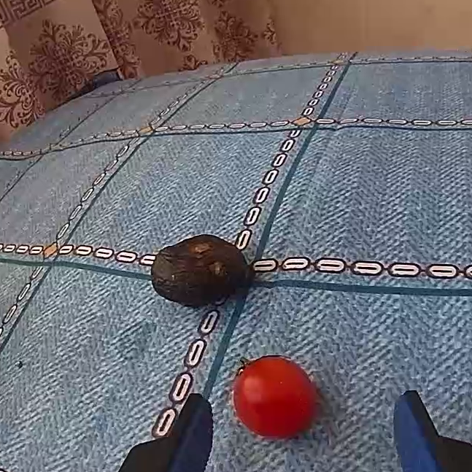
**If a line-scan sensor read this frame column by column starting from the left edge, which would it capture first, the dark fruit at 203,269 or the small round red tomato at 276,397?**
the dark fruit

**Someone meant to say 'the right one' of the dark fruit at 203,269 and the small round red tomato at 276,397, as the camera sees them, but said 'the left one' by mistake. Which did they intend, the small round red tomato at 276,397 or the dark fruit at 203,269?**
the small round red tomato

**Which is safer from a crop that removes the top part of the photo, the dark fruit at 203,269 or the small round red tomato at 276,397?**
the small round red tomato

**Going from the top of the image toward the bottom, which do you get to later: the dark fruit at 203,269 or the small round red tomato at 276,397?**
the small round red tomato

